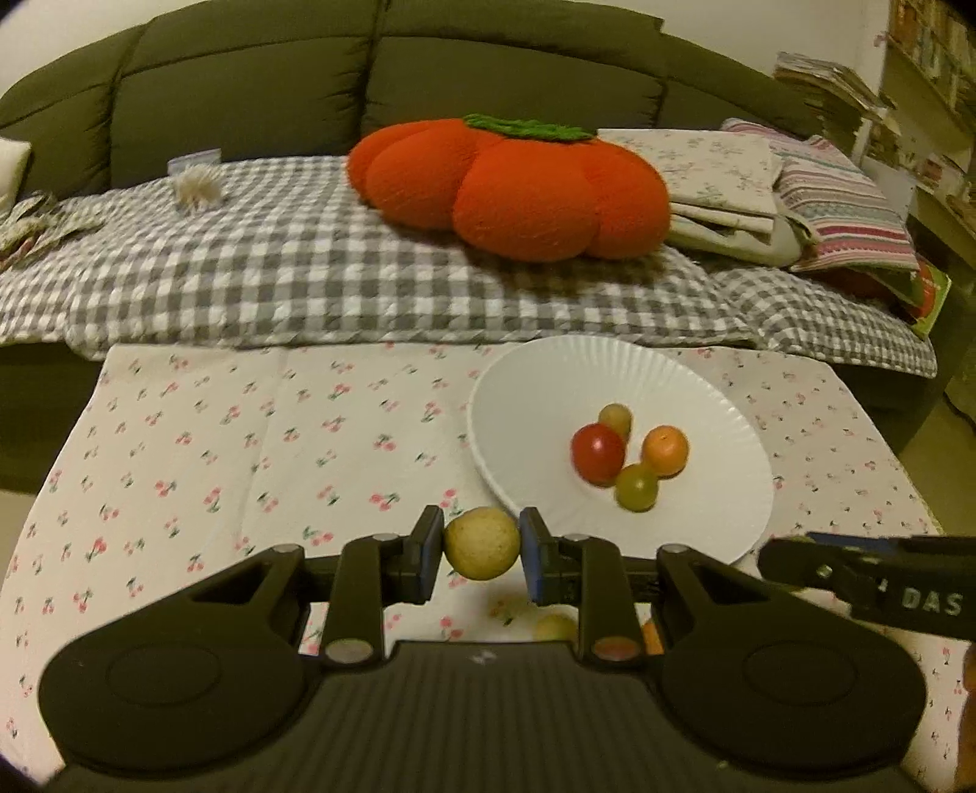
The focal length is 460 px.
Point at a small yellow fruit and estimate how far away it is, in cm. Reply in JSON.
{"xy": [556, 627], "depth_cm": 20.0}
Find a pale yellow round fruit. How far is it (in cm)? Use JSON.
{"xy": [482, 543], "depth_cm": 13.6}
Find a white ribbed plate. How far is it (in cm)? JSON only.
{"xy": [537, 391], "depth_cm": 32.0}
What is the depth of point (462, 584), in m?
0.232
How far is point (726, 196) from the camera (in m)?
0.529
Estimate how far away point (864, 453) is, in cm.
34.2
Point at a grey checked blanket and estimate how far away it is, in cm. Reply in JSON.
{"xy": [274, 268], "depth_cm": 35.7}
